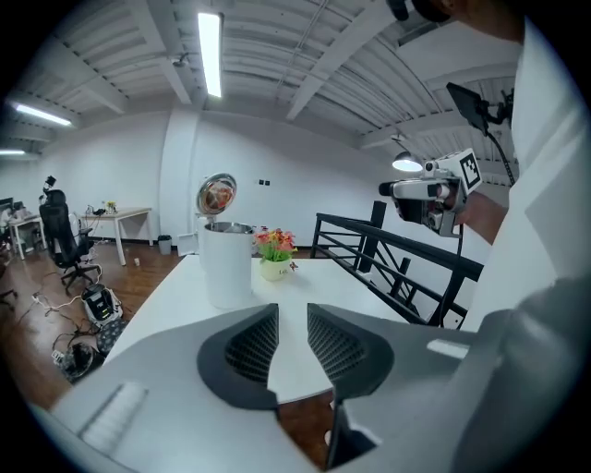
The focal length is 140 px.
### Is pixel x=281, y=113 at a shallower depth than pixel x=331, y=173? (Y/N)
Y.

### Which is nearer in depth, pixel x=417, y=228 or pixel x=369, y=271? Tell me briefly.
Pixel x=369, y=271 is closer to the camera.

### Tell me if pixel x=295, y=217 is nearer to the camera than 130 centimetres. (Y/N)
N.

### Please report the distance between the lens and pixel x=297, y=351. Round it. Tell me briefly.
The depth is 26 centimetres.

### From the camera, how far is pixel x=314, y=135? Round it. Tell me briefly.
About 258 centimetres from the camera.

